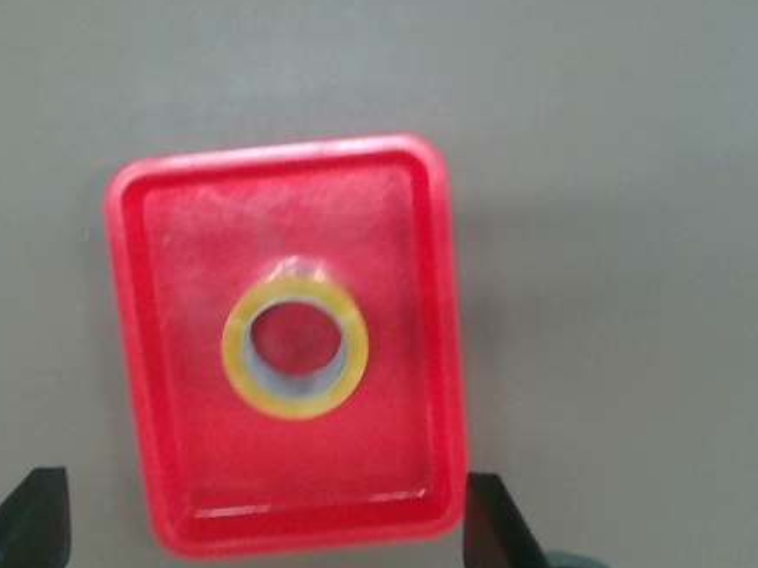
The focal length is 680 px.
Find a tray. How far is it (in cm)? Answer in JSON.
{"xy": [166, 450], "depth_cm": 56.0}
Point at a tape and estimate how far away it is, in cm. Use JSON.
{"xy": [294, 346], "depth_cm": 56.6}
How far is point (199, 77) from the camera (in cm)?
53.8
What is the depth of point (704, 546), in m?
0.59
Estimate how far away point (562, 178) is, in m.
0.55
